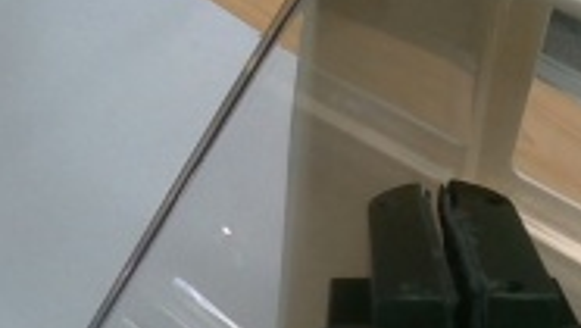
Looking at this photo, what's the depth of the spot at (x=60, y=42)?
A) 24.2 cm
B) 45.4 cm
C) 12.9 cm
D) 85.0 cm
B

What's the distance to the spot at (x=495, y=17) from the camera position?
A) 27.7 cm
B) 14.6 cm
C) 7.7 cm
B

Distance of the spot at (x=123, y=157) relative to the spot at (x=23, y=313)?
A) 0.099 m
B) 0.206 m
A

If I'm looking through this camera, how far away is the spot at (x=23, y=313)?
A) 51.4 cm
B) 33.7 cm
B

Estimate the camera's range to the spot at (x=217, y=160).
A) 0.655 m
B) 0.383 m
B

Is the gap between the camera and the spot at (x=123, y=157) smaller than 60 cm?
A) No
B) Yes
B

